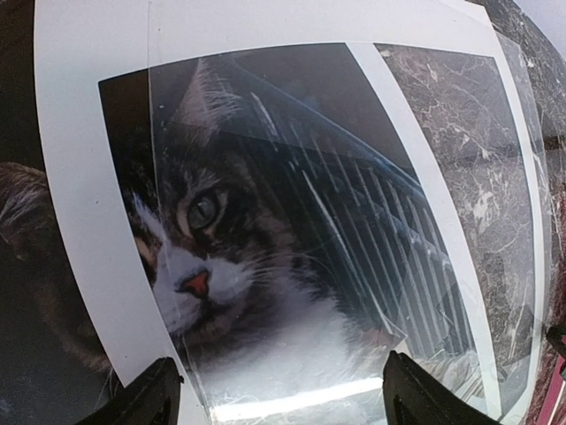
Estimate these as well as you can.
Question: 50 mm: is point column 226, row 294 farther than that from the camera?
[A] Yes [B] No
Answer: A

Question: Estimate the camera's range to point column 91, row 127.
[A] 88 mm [B] 281 mm [C] 49 mm [D] 157 mm
Answer: A

Question: How far is point column 41, row 34 from where the picture was taken?
[A] 79 mm [B] 292 mm [C] 152 mm
Answer: A

Question: Tell me how far into the scene point column 428, row 334 sits, measured from the camera.
[A] 134 mm [B] 71 mm [C] 37 mm
Answer: A

Question: How far back from the lens is point column 26, row 305?
[A] 79 mm [B] 151 mm
Answer: A

Question: Compute the depth of point column 281, row 295 in camera coordinates.
[A] 466 mm [B] 225 mm [C] 109 mm [D] 965 mm
Answer: C

Question: how far point column 41, row 34 from point column 26, row 305
[A] 53 mm [B] 198 mm [C] 384 mm [D] 102 mm
Answer: D

Question: how far is point column 162, row 237 from point column 226, row 294 in real life
[A] 5 mm [B] 16 mm [C] 30 mm [D] 9 mm
Answer: C

